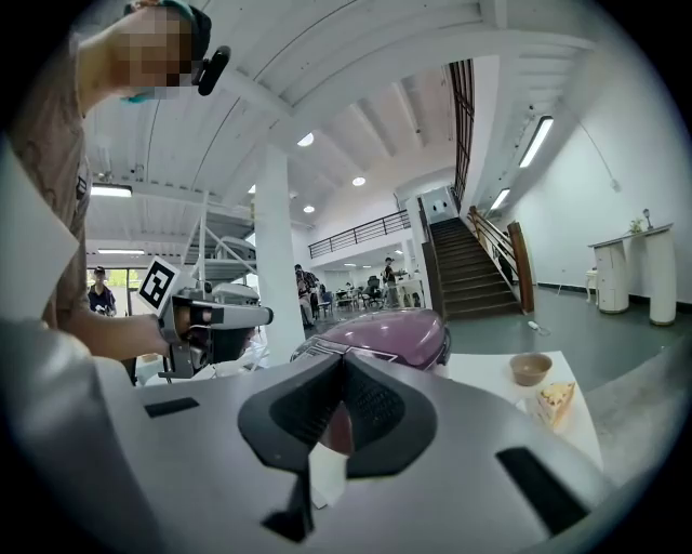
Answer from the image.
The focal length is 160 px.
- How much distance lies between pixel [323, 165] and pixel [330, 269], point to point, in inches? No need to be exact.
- 194 inches
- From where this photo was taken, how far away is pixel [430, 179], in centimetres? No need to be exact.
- 596 centimetres
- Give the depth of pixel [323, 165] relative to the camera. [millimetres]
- 6130 millimetres
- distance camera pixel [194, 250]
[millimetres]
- 1653 millimetres
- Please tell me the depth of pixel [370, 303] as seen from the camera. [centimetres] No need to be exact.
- 626 centimetres
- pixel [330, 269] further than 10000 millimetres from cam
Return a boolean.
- false
